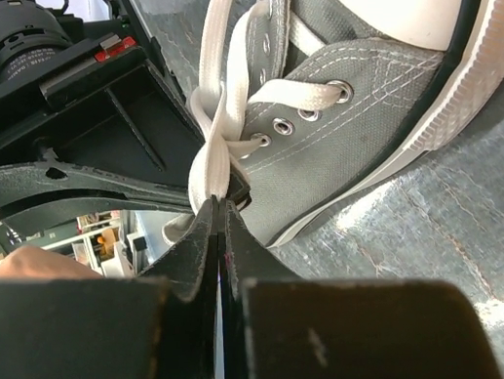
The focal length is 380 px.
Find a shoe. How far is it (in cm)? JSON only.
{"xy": [386, 27], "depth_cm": 10.5}
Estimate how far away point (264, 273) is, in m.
0.079
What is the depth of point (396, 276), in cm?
18.2
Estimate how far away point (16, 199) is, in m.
0.176
